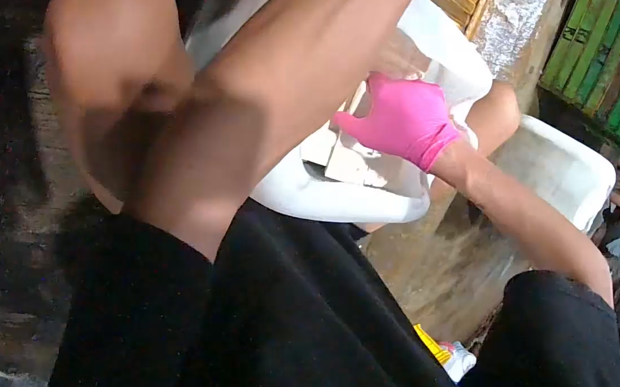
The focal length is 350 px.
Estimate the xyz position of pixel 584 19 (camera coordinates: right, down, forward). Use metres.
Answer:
(0.928, -0.590, 0.803)

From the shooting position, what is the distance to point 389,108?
354 mm

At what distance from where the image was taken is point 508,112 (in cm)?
41.0

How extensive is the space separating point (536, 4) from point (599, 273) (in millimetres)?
813

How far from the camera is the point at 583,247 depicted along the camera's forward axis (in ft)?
0.896

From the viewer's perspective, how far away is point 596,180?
0.733m

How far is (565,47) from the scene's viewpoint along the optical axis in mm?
878

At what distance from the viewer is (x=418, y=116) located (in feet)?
1.122

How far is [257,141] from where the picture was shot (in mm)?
174

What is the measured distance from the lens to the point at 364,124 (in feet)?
1.245

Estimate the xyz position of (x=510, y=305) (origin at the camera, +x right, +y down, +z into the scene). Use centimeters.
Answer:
(17.2, 10.5, 26.0)

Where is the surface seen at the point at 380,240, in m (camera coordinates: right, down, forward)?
(0.202, 0.139, 0.988)

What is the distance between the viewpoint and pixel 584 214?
0.755 m

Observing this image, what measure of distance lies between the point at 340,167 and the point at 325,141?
0.123ft
